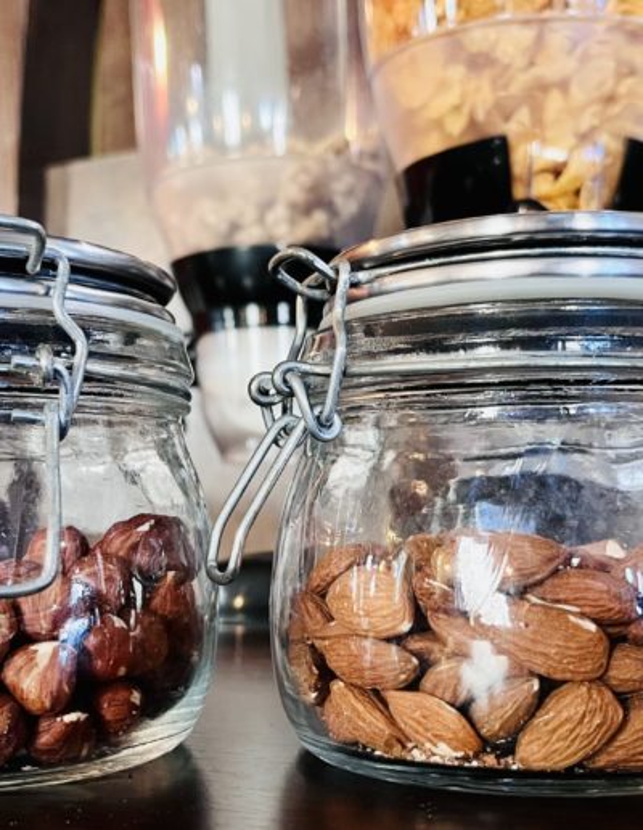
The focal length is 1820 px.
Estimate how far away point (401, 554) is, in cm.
31.8
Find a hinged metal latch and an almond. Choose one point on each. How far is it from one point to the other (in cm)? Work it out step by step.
Hinged metal latch: pixel (285, 399), depth ≈ 34.3 cm
Almond: pixel (494, 563), depth ≈ 30.6 cm
Offset across the image ≈ 4.5 cm
Depth offset = 34.3 - 30.6 = 3.7 cm
Straight-line distance = √(offset across the image² + depth offset²) = √(4.5² + 3.7²) = 5.8 cm
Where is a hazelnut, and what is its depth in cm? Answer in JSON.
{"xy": [151, 546], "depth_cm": 33.4}
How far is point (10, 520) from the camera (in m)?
0.33
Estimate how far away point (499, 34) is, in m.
0.40
